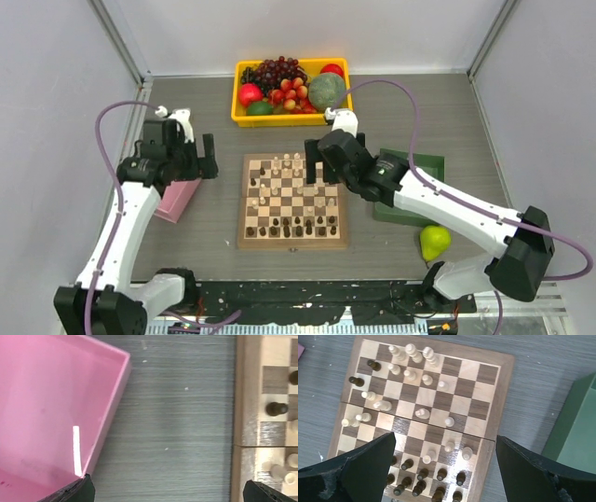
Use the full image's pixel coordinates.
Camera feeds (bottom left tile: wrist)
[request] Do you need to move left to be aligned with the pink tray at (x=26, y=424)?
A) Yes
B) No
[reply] A)
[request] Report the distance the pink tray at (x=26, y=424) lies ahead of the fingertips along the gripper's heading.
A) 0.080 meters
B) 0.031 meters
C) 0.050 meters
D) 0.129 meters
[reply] D)
